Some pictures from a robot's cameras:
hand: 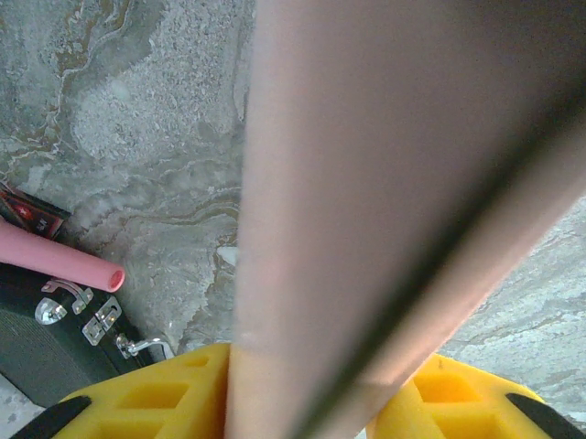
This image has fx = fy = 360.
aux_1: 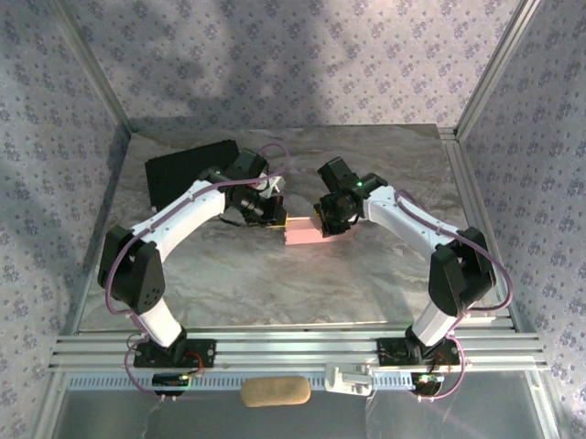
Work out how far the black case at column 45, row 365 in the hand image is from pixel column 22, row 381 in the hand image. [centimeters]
12.5
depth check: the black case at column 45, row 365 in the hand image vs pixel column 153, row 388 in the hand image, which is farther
black case at column 45, row 365 in the hand image
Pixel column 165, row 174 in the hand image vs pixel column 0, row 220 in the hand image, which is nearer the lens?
pixel column 165, row 174 in the hand image
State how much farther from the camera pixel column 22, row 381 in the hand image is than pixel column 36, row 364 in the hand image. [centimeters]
7.1
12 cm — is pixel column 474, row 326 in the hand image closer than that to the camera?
No
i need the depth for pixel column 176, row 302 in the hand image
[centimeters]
33.3
